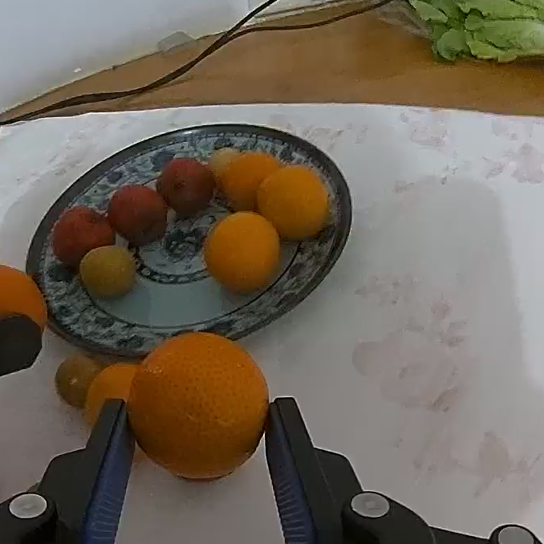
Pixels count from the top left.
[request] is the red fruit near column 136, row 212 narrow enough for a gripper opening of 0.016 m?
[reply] No.
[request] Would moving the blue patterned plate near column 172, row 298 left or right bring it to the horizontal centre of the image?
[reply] right
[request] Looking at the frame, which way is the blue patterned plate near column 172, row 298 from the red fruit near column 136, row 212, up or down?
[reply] down
